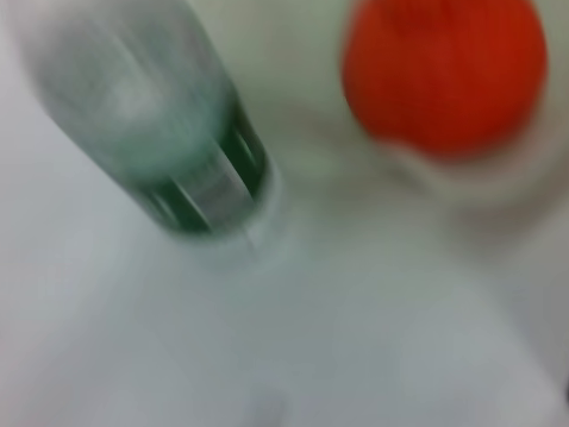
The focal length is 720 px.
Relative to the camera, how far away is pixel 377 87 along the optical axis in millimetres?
288

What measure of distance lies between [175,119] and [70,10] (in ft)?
0.154

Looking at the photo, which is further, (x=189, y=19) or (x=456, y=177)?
(x=456, y=177)

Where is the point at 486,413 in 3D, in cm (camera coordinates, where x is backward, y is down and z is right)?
(-27.1, 7.6, 7.6)

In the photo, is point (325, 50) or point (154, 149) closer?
point (154, 149)

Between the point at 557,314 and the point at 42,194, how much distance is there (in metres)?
0.252

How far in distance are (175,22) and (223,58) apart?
9.8cm

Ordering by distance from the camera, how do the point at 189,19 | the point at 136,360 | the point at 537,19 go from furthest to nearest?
1. the point at 136,360
2. the point at 537,19
3. the point at 189,19

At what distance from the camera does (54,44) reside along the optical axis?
219 millimetres

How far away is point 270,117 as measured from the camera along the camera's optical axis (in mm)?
351

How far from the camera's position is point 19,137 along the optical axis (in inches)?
15.39

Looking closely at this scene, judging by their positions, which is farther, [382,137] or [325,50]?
[325,50]

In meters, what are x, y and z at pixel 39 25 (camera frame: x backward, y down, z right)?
(-0.215, -0.055, -0.071)

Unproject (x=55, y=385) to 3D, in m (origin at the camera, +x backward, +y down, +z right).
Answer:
(-0.325, 0.077, -0.102)

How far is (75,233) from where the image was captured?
35.6 centimetres

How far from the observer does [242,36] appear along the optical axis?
0.339 meters

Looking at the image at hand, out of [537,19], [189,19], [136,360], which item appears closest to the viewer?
[189,19]

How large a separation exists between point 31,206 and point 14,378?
0.088 metres

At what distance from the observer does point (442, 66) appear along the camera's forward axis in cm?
27.2

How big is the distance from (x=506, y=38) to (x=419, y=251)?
92mm

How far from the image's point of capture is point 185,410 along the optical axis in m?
0.303

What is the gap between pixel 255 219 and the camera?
0.304 meters

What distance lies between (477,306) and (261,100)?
0.144 meters
